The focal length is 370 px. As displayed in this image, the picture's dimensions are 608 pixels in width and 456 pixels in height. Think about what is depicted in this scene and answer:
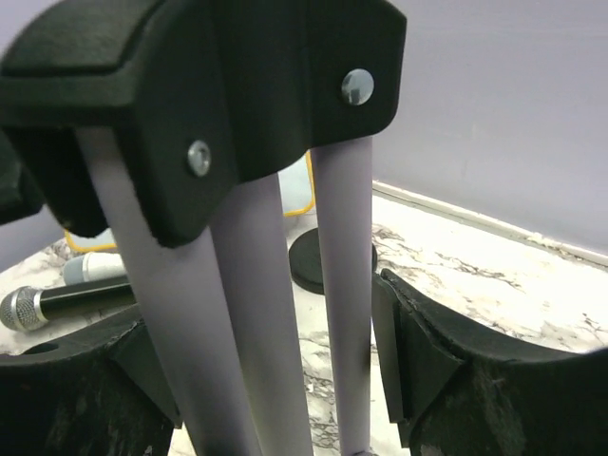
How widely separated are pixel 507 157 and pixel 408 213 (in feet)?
0.48

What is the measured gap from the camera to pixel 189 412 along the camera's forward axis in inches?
2.87

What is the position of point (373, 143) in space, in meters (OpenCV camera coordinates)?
(0.103, -0.134, 0.576)

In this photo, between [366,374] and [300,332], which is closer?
[366,374]

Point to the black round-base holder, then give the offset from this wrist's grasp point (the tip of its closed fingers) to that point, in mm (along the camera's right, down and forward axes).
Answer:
[306,260], offset (5, 17, 305)

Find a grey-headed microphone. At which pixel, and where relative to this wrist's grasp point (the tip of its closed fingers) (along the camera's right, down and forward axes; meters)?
(57, 303), offset (-0.274, 0.062, 0.263)

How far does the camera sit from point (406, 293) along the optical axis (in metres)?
0.11

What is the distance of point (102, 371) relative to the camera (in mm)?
66

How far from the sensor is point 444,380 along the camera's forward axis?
0.06 m

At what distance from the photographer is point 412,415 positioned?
0.08 metres

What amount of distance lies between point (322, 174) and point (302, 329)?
1.121 feet

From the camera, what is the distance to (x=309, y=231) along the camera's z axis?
499mm

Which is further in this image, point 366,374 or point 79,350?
point 366,374

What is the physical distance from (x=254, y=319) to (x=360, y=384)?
5.2cm

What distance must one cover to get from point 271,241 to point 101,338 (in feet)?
0.15

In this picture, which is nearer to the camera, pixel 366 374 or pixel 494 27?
pixel 366 374

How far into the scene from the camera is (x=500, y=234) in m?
0.50

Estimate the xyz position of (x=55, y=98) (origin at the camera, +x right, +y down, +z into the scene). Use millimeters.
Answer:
(-24, -13, 35)

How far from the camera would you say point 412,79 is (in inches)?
18.77
